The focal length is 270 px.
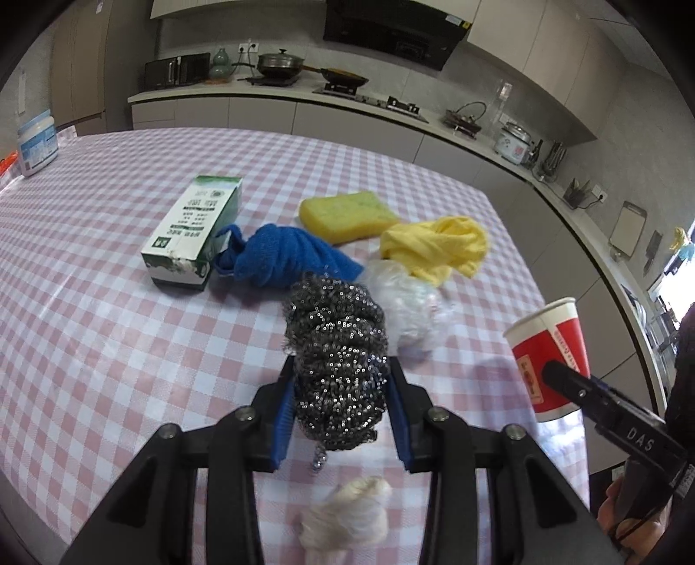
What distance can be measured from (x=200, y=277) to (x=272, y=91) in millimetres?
1604

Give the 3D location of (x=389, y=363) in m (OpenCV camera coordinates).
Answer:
(0.021, 0.029, 0.108)

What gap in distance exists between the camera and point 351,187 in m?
0.367

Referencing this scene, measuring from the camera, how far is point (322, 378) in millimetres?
95

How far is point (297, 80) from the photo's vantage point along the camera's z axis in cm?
149.5

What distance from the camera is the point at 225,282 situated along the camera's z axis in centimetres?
21.1

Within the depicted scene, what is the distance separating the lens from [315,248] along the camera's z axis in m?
0.203

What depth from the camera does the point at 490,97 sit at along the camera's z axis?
141.0 cm

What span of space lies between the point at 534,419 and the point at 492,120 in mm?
2349

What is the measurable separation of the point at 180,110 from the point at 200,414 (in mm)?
1977

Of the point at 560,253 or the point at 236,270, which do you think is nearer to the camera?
the point at 236,270

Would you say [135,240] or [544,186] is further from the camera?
[544,186]

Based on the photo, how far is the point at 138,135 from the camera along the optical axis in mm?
399

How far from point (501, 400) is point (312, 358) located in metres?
0.196

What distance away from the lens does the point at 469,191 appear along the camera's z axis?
50.1 centimetres

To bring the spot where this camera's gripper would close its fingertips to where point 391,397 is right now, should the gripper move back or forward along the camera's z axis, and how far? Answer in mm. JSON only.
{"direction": "back", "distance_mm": 36}

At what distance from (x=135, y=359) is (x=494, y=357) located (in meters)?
0.311

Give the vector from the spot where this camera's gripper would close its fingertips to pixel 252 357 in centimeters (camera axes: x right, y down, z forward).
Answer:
(-6.1, 0.9, 4.6)

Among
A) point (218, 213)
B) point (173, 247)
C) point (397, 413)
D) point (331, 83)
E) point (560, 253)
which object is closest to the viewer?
point (397, 413)

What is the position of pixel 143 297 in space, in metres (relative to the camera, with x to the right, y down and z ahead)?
(-0.166, 0.001, 0.182)

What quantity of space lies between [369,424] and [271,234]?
5.62 inches

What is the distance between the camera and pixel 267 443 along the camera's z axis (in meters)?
0.066

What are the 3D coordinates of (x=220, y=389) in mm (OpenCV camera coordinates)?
(-79, 62, 156)

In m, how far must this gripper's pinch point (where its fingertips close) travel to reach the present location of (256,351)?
0.078

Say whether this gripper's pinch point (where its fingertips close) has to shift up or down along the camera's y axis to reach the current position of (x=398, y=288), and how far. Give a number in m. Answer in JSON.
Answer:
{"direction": "up", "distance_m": 0.040}

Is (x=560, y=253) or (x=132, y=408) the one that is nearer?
(x=132, y=408)

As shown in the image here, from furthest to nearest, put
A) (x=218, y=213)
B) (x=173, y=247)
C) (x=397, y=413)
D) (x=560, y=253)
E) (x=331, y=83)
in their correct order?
(x=331, y=83), (x=560, y=253), (x=218, y=213), (x=173, y=247), (x=397, y=413)
